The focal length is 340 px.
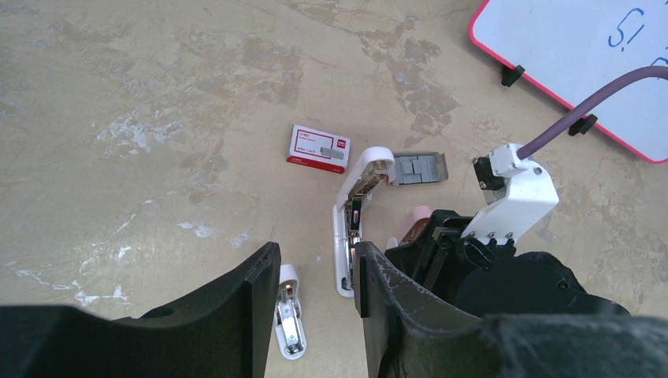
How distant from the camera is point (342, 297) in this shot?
1.235 feet

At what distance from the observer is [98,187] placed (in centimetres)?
32.1

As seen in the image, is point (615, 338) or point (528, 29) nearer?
point (615, 338)

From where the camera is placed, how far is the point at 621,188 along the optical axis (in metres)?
0.56

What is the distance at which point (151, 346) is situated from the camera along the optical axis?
45mm

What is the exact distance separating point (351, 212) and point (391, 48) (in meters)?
0.25

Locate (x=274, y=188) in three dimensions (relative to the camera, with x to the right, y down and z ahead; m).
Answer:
(-0.072, -0.004, 0.376)

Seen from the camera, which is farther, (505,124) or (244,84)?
(505,124)

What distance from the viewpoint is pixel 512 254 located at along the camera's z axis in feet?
0.87

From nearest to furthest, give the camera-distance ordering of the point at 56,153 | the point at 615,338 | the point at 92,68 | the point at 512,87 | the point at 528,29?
the point at 615,338 < the point at 56,153 < the point at 92,68 < the point at 528,29 < the point at 512,87

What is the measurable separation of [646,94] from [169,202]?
66.8 centimetres

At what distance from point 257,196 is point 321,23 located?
0.24 meters

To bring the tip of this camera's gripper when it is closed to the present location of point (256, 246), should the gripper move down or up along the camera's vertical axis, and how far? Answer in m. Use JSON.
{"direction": "down", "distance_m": 0.032}

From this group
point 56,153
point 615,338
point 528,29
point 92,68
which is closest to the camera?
point 615,338

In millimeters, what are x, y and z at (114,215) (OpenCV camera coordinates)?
(-215, 22, 321)

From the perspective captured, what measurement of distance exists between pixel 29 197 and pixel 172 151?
0.413 ft

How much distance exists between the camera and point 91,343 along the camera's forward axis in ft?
0.12

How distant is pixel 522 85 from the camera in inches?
21.00

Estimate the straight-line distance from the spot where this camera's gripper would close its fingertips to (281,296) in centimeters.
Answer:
20.4

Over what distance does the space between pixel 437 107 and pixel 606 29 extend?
250mm

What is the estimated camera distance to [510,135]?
50.5 centimetres

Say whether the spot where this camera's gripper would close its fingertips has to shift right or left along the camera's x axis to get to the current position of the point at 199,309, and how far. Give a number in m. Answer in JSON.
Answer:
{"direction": "left", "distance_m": 0.023}

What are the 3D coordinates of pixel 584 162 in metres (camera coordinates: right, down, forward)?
(0.400, -0.048, 0.546)

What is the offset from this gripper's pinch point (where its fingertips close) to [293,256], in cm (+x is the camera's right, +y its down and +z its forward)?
(-4.2, 4.5, 22.0)

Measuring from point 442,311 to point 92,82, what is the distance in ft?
1.32

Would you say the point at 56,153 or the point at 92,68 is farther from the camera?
the point at 92,68

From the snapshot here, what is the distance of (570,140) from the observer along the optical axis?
1.786 feet
